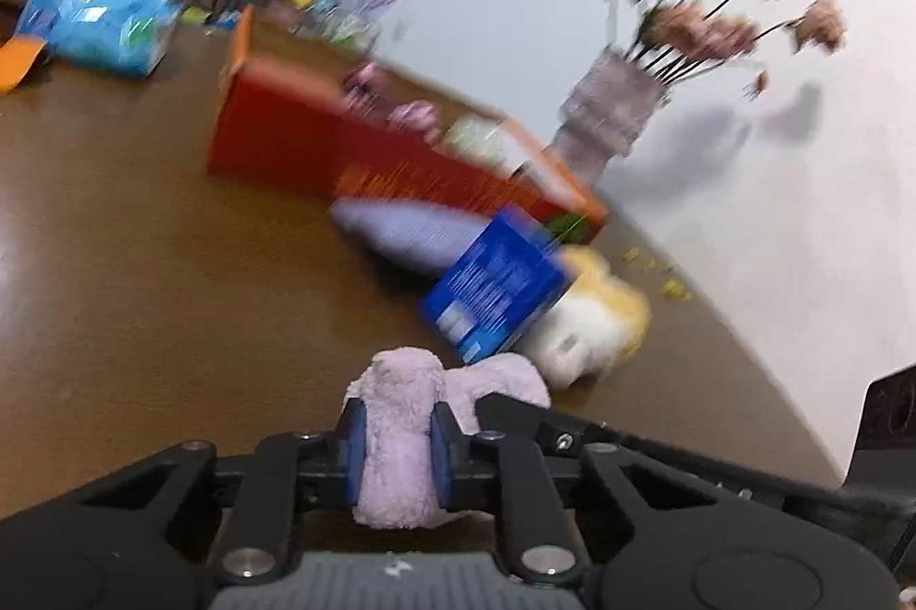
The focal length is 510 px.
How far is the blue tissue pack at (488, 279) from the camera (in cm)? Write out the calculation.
True size ≈ 5.2 cm
Endpoints: (463, 254), (531, 322)
Size in the image = √((531 - 463)² + (322 - 254)²) = 96 px
Distance from the camera = focal length · true size / size in the image = 510 · 5.2 / 96 = 27.6 cm
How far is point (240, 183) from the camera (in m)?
0.31
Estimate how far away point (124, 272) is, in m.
0.21
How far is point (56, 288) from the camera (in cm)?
17.8
